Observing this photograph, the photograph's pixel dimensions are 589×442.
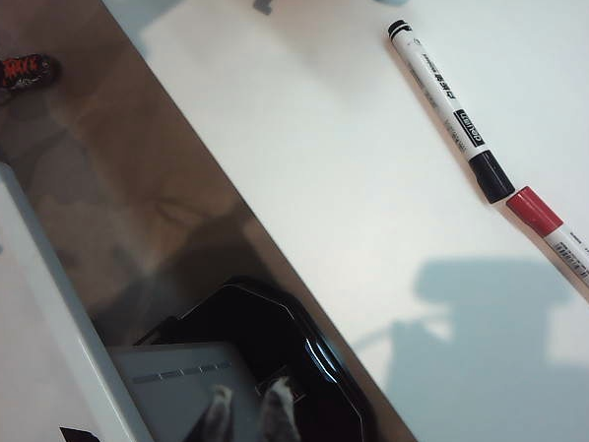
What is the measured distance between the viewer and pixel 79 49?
149.6 centimetres

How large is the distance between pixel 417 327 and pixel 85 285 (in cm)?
127.8

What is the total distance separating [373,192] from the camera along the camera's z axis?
12.54 inches

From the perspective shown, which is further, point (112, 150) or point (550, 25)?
point (112, 150)

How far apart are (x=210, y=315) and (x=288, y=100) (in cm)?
79.5

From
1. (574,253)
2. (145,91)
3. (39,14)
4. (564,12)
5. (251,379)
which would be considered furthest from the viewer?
(39,14)

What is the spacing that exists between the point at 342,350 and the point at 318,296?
78.1 cm

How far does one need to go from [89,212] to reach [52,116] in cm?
37.3

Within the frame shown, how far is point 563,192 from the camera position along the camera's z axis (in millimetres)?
284

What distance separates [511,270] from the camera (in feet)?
0.940

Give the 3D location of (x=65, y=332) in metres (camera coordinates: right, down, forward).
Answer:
(-0.197, 0.096, 0.387)

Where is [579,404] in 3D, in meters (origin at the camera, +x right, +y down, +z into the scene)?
(0.168, 0.108, 0.266)

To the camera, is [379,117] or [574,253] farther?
[379,117]

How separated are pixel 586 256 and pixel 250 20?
29.7 cm

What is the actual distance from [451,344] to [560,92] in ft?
0.586

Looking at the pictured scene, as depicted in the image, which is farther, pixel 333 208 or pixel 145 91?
pixel 145 91

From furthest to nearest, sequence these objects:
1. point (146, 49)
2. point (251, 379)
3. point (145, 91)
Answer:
point (145, 91) → point (251, 379) → point (146, 49)

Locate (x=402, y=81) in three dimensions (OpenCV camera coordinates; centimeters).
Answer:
(7.8, -10.1, 32.4)

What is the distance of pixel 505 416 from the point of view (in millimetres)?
276

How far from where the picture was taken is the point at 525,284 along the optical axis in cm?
28.3

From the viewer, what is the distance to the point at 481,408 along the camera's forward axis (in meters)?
0.280

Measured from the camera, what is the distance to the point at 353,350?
30.7 cm

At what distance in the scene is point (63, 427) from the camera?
1.242 ft
